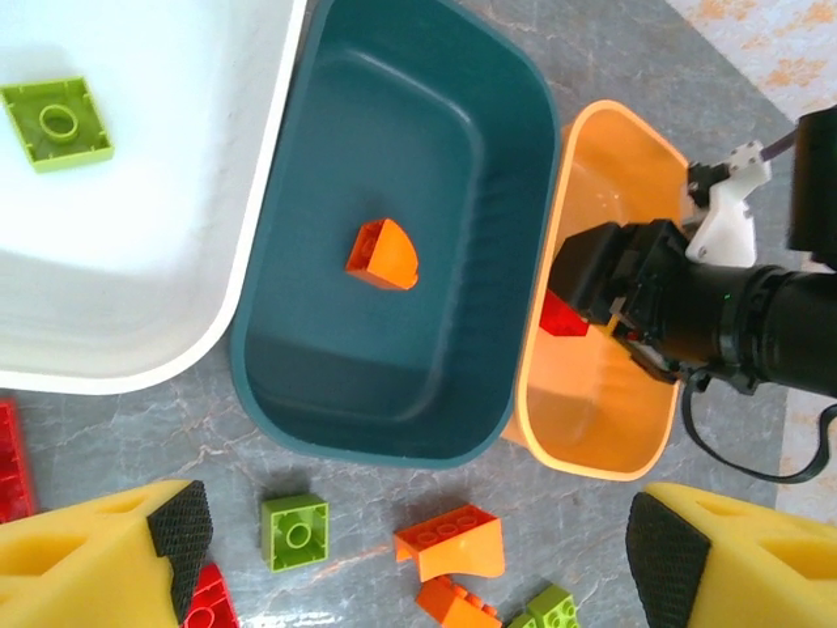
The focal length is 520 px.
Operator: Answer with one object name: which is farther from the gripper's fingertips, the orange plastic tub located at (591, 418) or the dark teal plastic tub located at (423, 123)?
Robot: orange plastic tub
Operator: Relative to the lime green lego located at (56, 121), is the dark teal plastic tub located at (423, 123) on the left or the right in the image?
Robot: right
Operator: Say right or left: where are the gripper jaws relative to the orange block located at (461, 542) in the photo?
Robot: left
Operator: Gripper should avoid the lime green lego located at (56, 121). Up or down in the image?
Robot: down
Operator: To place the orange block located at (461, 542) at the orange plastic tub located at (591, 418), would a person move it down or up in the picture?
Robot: up
